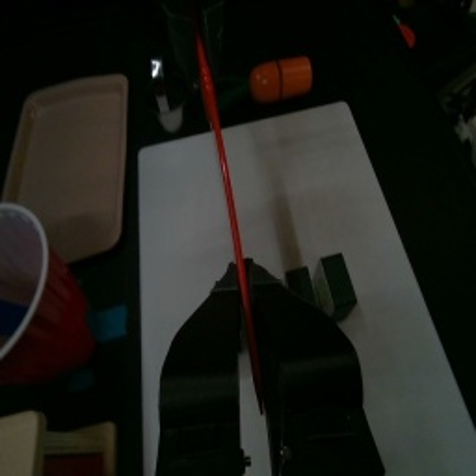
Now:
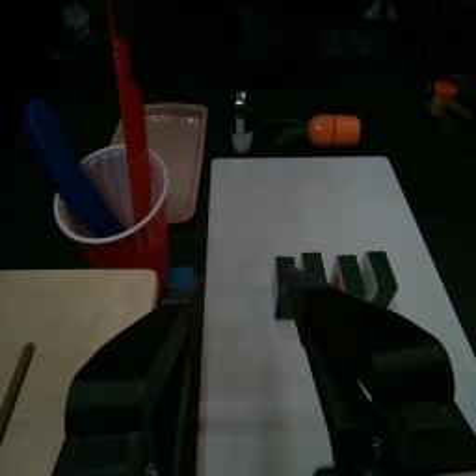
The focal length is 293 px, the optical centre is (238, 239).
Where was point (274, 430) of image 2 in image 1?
out of view
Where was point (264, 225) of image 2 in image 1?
[205, 231]
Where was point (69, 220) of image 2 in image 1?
out of view
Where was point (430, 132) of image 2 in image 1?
[397, 53]
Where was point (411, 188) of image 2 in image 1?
[375, 139]
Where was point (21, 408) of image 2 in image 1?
out of view
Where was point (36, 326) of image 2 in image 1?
out of view
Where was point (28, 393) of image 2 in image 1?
out of view
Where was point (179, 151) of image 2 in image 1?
[98, 147]
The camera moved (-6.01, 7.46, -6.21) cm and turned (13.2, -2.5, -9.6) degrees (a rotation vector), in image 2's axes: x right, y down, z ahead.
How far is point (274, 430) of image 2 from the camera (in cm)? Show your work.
In image 1: out of view, so can't triangulate
Depth ≈ 25.4 cm
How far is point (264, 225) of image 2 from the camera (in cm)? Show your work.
In image 1: (205, 231)
Lens distortion: small
With the camera's turn undone = (205, 231) rotated by (-13.2, 2.5, 9.6) degrees = (213, 294)
Parallax in y = 294 − 225 = 69 px
Pixels from centre = 294 − 239 = 55 px
Depth = (focal length × move down − pixels from centre × move ahead) ÷ parallax = (293 × 7.46 − 55 × (-6.21)) ÷ 69 = (2185.78 − (-341.55)) ÷ 69 = 2527.33 ÷ 69 = 36.6 cm
